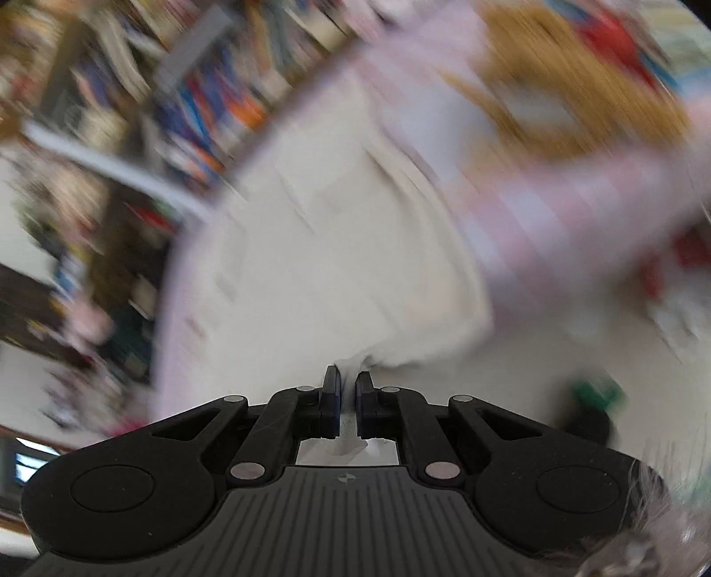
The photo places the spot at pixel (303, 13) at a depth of 51.8 cm.
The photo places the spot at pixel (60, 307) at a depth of 99.3 cm.
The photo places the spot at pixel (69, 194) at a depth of 67.6 cm.
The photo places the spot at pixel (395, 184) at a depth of 32.0 cm.
